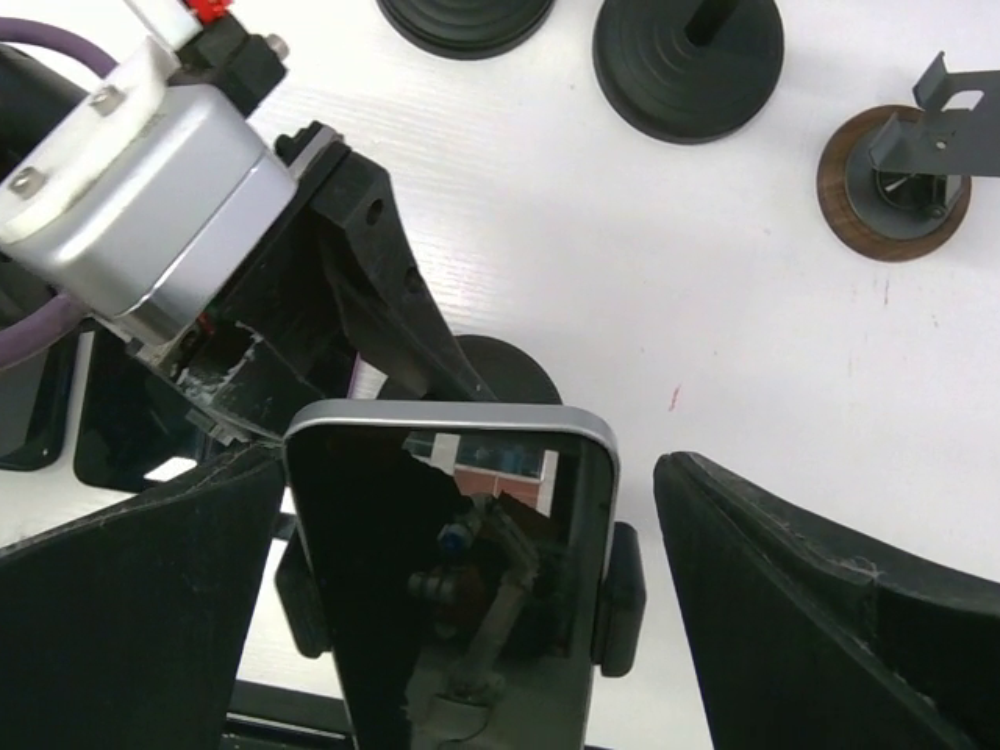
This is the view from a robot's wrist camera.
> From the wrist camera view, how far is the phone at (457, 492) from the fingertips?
About 9mm.
